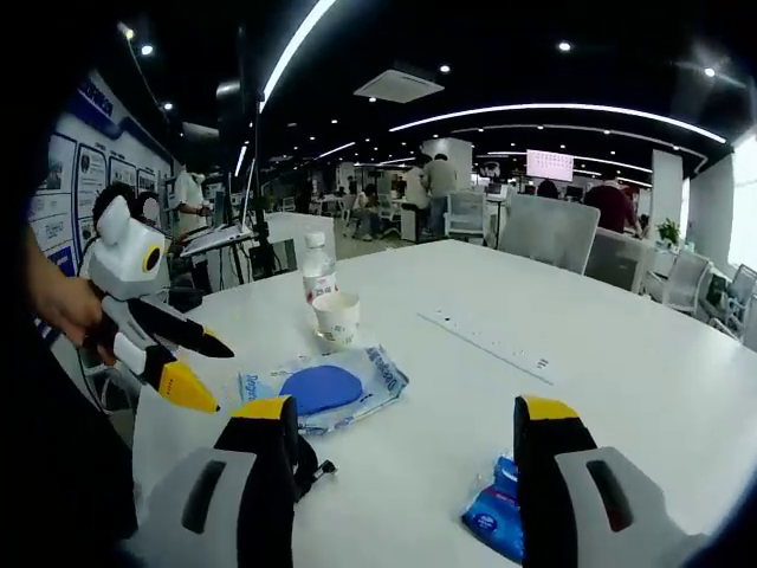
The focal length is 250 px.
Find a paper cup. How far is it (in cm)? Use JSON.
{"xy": [335, 330], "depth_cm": 36.7}
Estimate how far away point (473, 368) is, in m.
0.350
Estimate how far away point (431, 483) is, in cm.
18.8
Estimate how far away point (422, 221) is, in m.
3.700
